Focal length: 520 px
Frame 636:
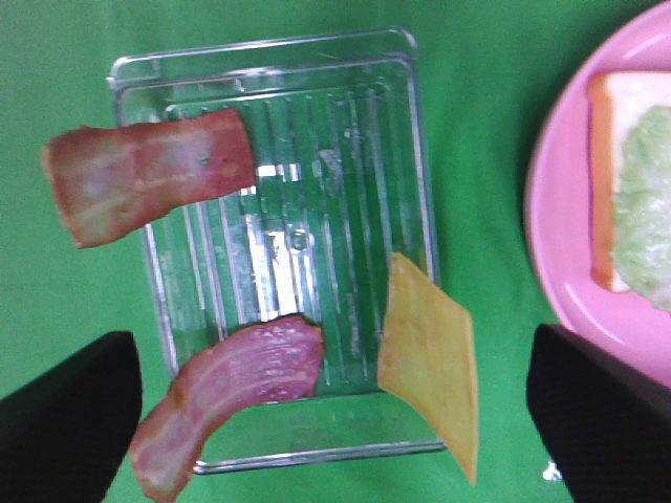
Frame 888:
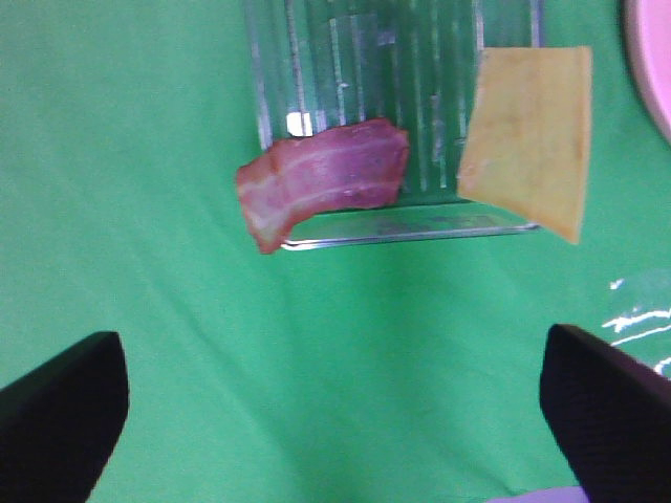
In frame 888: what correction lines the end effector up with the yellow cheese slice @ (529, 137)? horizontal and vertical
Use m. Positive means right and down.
(0.095, -0.025)
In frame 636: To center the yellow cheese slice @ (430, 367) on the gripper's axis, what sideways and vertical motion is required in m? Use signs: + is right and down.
(0.050, 0.083)
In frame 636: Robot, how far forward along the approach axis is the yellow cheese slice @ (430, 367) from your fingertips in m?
0.113
